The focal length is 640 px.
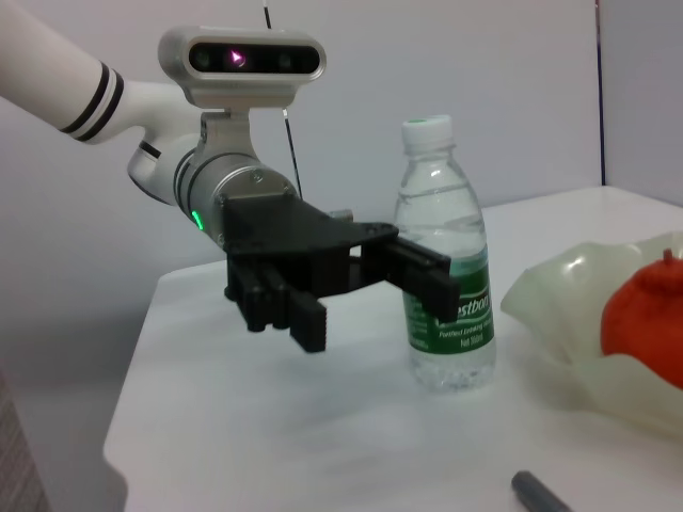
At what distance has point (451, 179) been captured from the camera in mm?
406

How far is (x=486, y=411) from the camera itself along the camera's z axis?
40.5cm

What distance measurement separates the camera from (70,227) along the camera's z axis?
30.88 inches

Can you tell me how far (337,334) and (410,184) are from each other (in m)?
0.184

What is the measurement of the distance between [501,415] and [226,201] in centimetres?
21.0

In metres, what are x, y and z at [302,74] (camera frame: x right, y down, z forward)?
(-0.028, -0.110, 0.388)

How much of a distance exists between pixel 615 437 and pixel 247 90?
11.35 inches

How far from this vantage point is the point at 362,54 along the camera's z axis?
0.785 metres

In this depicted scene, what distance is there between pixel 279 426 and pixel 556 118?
59.5 centimetres

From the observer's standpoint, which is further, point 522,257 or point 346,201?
point 346,201

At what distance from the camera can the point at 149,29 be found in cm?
74.0

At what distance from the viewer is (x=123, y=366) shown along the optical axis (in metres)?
0.841

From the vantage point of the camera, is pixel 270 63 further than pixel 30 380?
No

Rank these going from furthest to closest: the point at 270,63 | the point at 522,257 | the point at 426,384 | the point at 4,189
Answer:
the point at 4,189, the point at 522,257, the point at 426,384, the point at 270,63

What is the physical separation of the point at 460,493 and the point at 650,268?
18.6 cm

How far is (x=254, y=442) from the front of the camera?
1.345 ft

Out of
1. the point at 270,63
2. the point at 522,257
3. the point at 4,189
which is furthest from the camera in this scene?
the point at 4,189

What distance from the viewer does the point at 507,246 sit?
0.699m

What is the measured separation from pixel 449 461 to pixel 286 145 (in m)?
0.535

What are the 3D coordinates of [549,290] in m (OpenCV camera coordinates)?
(0.143, 0.024, 0.462)

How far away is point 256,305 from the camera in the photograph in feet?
0.862

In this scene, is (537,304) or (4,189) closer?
(537,304)

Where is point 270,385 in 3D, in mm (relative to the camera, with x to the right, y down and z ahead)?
(-58, 95, 478)
